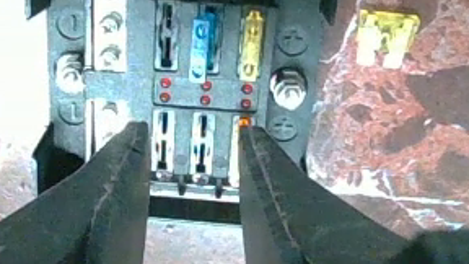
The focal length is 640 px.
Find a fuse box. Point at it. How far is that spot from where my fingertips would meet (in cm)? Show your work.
Where the fingertips would meet: at (173, 135), depth ≈ 14.9 cm
Fuse box: at (191, 43), depth ≈ 19.0 cm
Ahead = object depth - fingertip depth = 19.0 - 14.9 = 4.1 cm
Right of the fingertips ≈ 0.4 cm
Down from the fingertips ≈ -2.2 cm
Distance = √(ahead² + right² + down²) = √(4.1² + 0.4² + (-2.2)²) = 4.7 cm
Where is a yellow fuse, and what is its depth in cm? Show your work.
Location: (383, 31)
Edges: (383, 66), (390, 11)
Apparent span = √((390 - 383)² + (66 - 11)²) = 55 px
Physical span ≈ 1.9 cm
Distance = focal length · physical span / apparent span = 640 · 1.9 / 55 = 22.1 cm
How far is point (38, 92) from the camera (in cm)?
22.7
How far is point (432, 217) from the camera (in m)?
0.232
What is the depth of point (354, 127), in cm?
22.3
